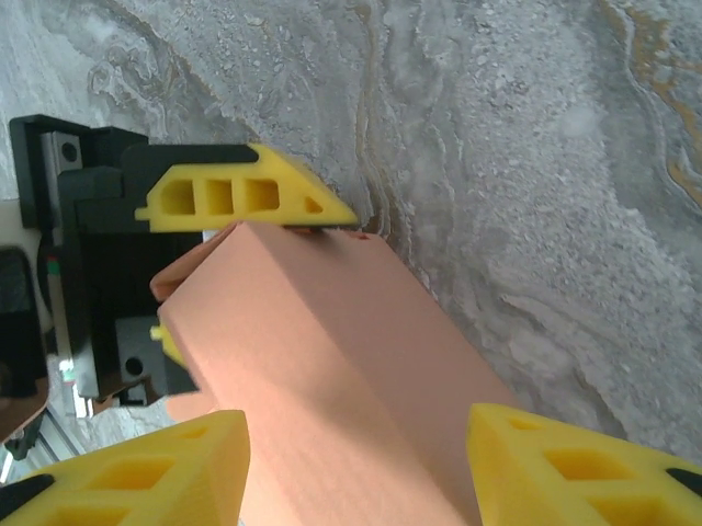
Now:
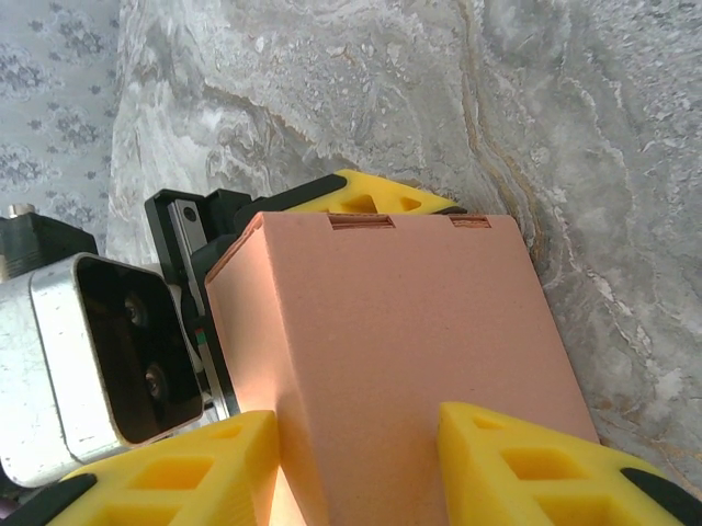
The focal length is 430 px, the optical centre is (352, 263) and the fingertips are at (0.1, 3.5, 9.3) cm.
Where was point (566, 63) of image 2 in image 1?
[434, 113]
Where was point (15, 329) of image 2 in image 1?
out of view
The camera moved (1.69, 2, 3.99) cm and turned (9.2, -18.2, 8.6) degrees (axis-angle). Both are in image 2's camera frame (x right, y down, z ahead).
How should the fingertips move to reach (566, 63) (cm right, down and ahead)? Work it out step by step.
Same point in image 1: (434, 113)
Lens distortion: small
Without the rotation = (434, 113) rotated by (-9.2, 18.2, -8.6) degrees = (561, 154)
Parallax in y = 154 − 63 = 91 px
Pixels from centre = 154 − 263 = -109 px
Depth = (focal length × move down − pixels from centre × move ahead) / parallax = (430 × 2 − (-109) × 3.99) / 91 = (860 − (-434.91)) / 91 = 1294.91 / 91 = 14.2 cm
Right of the camera ≈ 7.1 cm
Down from the camera ≈ -6.8 cm
From the fingertips = (right, down, depth) − fingertips = (7.1, -6.8, 14.2) − (0.1, 3.5, 9.3) = (7.0, -10.3, 4.9) cm
Is that point where the fingertips would close? no
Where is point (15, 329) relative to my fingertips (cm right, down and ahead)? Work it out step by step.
Same point in image 1: out of view, so can't triangulate
Estimated depth ≈ 8.3 cm
Right of the camera = (x − centre x) × depth / focal length = (15 − 352) × 8.3 / 430 = -6.5 cm
Down from the camera = (y − centre y) × depth / focal length = (329 − 263) × 8.3 / 430 = 1.3 cm
From the fingertips = (right, down, depth) − fingertips = (-6.5, 1.3, 8.3) − (0.1, 3.5, 9.3) = (-6.6, -2.2, -1.0) cm
Is that point where the fingertips would close? no
